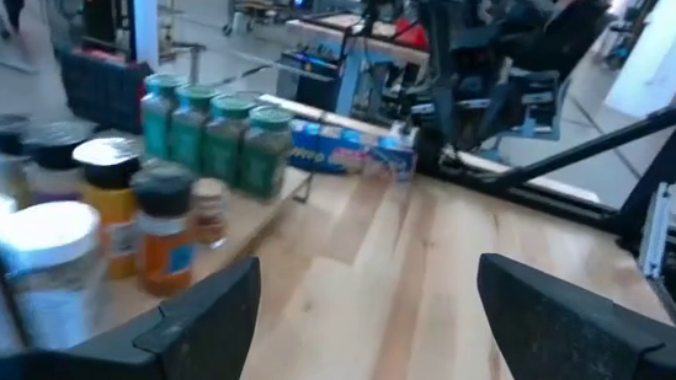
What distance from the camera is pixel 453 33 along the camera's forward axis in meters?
0.474

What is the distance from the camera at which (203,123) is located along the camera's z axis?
17.67 inches

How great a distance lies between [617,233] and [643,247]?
62 mm

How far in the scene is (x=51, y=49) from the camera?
3405 mm

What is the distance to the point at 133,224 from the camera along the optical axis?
31.0 cm

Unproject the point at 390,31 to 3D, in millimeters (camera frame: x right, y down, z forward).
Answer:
(302, -908, 2317)

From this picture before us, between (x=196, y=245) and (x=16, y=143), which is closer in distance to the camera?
(x=16, y=143)

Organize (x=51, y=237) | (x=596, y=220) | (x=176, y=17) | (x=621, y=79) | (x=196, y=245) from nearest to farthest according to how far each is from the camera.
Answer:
1. (x=51, y=237)
2. (x=196, y=245)
3. (x=596, y=220)
4. (x=621, y=79)
5. (x=176, y=17)

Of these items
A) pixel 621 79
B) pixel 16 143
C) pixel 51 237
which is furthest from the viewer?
pixel 621 79

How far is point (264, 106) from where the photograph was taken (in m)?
0.454

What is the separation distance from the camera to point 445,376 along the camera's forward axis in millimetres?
368

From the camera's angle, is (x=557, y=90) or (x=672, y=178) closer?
(x=557, y=90)

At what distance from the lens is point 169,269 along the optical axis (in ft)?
1.024

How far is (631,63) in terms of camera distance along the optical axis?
3750 mm

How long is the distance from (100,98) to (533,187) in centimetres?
249.2

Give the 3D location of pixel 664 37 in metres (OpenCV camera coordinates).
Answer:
(2.816, -1.316, 3.515)

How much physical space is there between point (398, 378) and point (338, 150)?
0.404 meters

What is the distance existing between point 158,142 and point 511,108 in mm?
429

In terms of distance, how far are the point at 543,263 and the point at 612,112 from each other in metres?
4.101

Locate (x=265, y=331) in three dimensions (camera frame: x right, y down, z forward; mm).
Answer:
(-69, 135, 374)

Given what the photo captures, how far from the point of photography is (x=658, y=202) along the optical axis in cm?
62.3

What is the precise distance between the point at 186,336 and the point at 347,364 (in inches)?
12.89

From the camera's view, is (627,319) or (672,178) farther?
(672,178)
